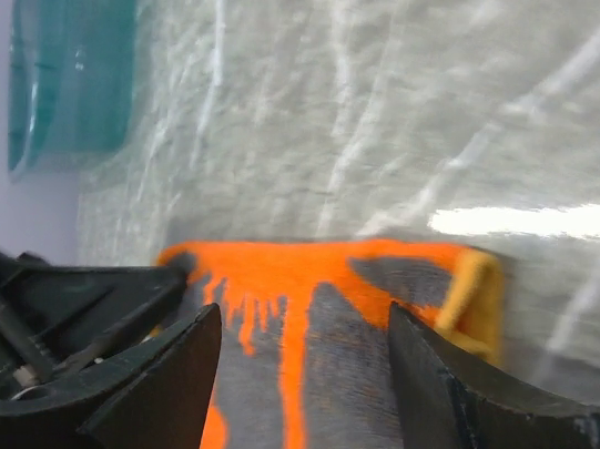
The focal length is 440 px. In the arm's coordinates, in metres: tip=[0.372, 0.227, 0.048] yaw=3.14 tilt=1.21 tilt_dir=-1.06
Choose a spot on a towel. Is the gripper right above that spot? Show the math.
Towel: at (321, 266)
Where the gripper would land: (359, 316)
Offset right in the image ≈ -0.021 m
Offset up in the image ≈ 0.020 m
Image right, in the arm's axes = (cos(yaw), sin(yaw)) = (cos(3.14), sin(3.14)) = (-1.000, 0.002)
Image up, in the arm's axes = (-sin(yaw), cos(yaw)) = (-0.002, -1.000)
Move = offset right × image right + offset up × image up = -0.021 × (-1.000, 0.002) + 0.020 × (-0.002, -1.000) = (0.021, -0.020) m
New position = tip + move = (0.372, 0.227) + (0.021, -0.020) = (0.393, 0.207) m
Length of the move = √(0.021² + (-0.020)²) = 0.029 m
Lined up (within 0.02 m)? 0.029 ≥ 0.02, so no
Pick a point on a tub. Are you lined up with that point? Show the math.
Tub: at (71, 78)
Where the gripper would land: (359, 316)
Offset right in the image ≈ -0.289 m
Offset up in the image ≈ 0.193 m
Image right, in the arm's axes = (cos(yaw), sin(yaw)) = (cos(3.14), sin(3.14)) = (-1.000, 0.002)
Image up, in the arm's axes = (-sin(yaw), cos(yaw)) = (-0.002, -1.000)
Move = offset right × image right + offset up × image up = -0.289 × (-1.000, 0.002) + 0.193 × (-0.002, -1.000) = (0.289, -0.194) m
New position = tip + move = (0.372, 0.227) + (0.289, -0.194) = (0.661, 0.033) m
Length of the move = √(0.289² + (-0.194)²) = 0.348 m
Lined up (within 0.02 m)? 0.348 ≥ 0.02, so no
